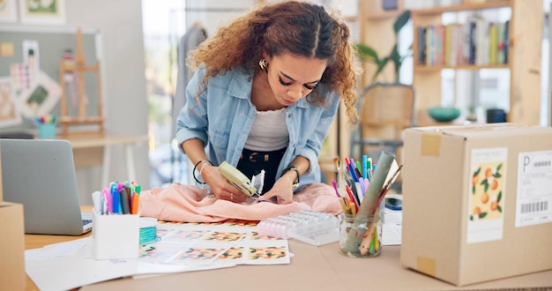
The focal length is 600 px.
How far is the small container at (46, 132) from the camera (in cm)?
343.9
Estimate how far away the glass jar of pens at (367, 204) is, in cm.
118.0
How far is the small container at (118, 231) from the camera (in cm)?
115.6
